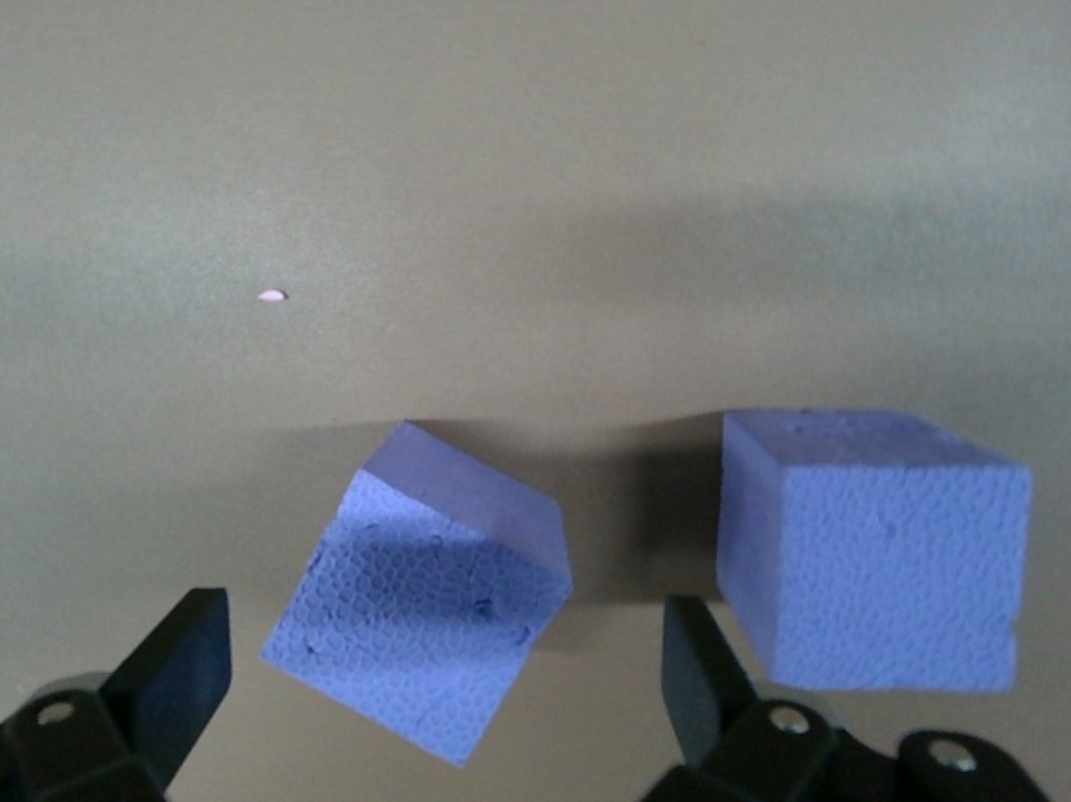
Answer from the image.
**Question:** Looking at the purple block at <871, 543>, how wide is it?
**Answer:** About 3.2 inches.

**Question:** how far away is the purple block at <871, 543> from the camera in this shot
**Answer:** It's about 7.1 inches away.

